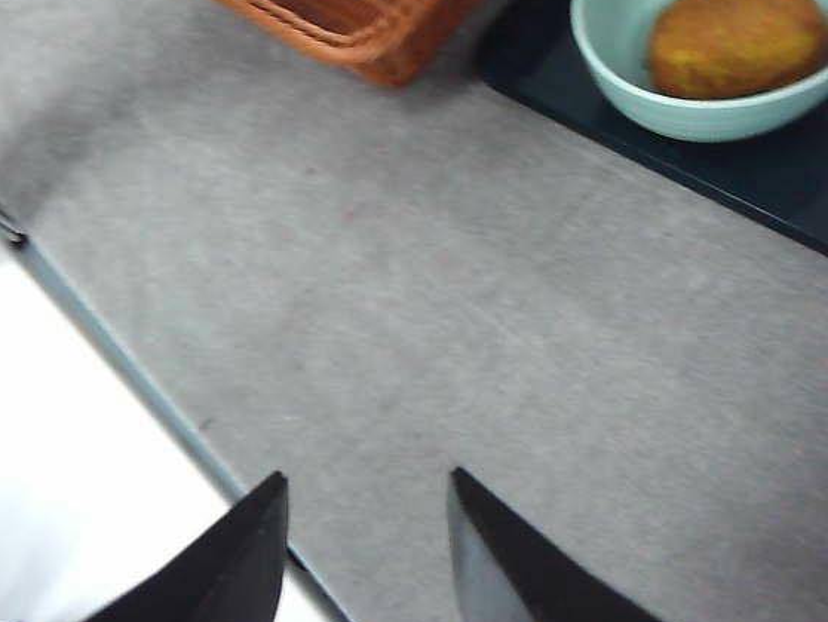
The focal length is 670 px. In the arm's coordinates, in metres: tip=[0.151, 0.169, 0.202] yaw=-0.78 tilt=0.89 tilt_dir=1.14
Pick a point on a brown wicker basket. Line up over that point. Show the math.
Brown wicker basket: pixel (380, 28)
Spot straight below the gripper: (530, 584)
Offset right in the picture ≈ -0.037 m
Offset up in the picture ≈ 0.246 m
Picture right, in the arm's axes = (cos(yaw), sin(yaw)) = (cos(-0.78), sin(-0.78)) = (0.711, -0.703)
Picture up, in the arm's axes = (-sin(yaw), cos(yaw)) = (0.703, 0.711)
Move = offset right × picture right + offset up × picture up = -0.037 × (0.711, -0.703) + 0.246 × (0.703, 0.711) = (0.147, 0.201) m
New position = tip + move = (0.151, 0.169) + (0.147, 0.201) = (0.298, 0.370) m
Length of the move = √(0.147² + 0.201²) = 0.249 m
Already lined up (within 0.02 m)? 0.249 ≥ 0.02, so no
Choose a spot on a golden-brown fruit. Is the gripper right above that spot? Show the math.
Golden-brown fruit: pixel (741, 37)
Spot straight below the gripper: (530, 584)
Offset right in the picture ≈ 0.112 m
Offset up in the picture ≈ 0.204 m
Picture right, in the arm's axes = (cos(yaw), sin(yaw)) = (cos(-0.78), sin(-0.78)) = (0.711, -0.703)
Picture up, in the arm's axes = (-sin(yaw), cos(yaw)) = (0.703, 0.711)
Move = offset right × picture right + offset up × picture up = 0.112 × (0.711, -0.703) + 0.204 × (0.703, 0.711) = (0.223, 0.066) m
New position = tip + move = (0.151, 0.169) + (0.223, 0.066) = (0.374, 0.235) m
Length of the move = √(0.223² + 0.066²) = 0.233 m
Lined up (within 0.02 m)? 0.233 ≥ 0.02, so no
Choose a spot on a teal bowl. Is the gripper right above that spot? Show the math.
Teal bowl: pixel (615, 11)
Spot straight below the gripper: (530, 584)
Offset right in the picture ≈ 0.069 m
Offset up in the picture ≈ 0.246 m
Picture right, in the arm's axes = (cos(yaw), sin(yaw)) = (cos(-0.78), sin(-0.78)) = (0.711, -0.703)
Picture up, in the arm's axes = (-sin(yaw), cos(yaw)) = (0.703, 0.711)
Move = offset right × picture right + offset up × picture up = 0.069 × (0.711, -0.703) + 0.246 × (0.703, 0.711) = (0.222, 0.126) m
New position = tip + move = (0.151, 0.169) + (0.222, 0.126) = (0.373, 0.295) m
Length of the move = √(0.222² + 0.126²) = 0.255 m
Lined up (within 0.02 m)? 0.255 ≥ 0.02, so no
